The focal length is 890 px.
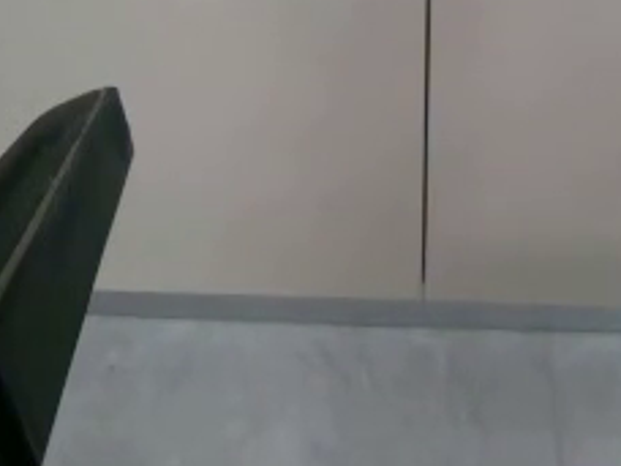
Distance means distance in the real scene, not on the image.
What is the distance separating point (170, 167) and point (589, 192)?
318mm

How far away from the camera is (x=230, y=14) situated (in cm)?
57.4

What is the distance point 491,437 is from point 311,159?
0.317m

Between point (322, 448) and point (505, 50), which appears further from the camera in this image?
point (322, 448)

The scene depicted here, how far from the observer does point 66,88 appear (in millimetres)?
634

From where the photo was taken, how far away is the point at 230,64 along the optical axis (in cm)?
60.5

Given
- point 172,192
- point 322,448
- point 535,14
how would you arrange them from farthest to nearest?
point 322,448
point 172,192
point 535,14

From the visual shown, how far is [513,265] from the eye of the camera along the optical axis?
734mm

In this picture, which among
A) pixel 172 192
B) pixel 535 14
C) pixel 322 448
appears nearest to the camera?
pixel 535 14

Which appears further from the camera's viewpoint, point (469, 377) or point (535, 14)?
point (469, 377)

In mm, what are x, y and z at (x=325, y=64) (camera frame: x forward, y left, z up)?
(596, -10, 114)

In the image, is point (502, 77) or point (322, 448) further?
point (322, 448)

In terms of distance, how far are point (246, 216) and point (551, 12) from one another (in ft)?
0.968

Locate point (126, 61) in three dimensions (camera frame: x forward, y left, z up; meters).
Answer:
(0.612, 0.125, 0.117)

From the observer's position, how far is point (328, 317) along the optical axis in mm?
881

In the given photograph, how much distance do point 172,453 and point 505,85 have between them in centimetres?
44.8

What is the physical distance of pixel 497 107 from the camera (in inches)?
23.89

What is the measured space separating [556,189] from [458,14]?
176mm

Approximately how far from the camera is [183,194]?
70.5cm

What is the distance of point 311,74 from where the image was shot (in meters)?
0.604

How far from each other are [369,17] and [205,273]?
299 mm

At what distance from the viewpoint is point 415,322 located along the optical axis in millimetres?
872

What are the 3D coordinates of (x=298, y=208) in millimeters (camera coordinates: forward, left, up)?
(704, 9, 20)
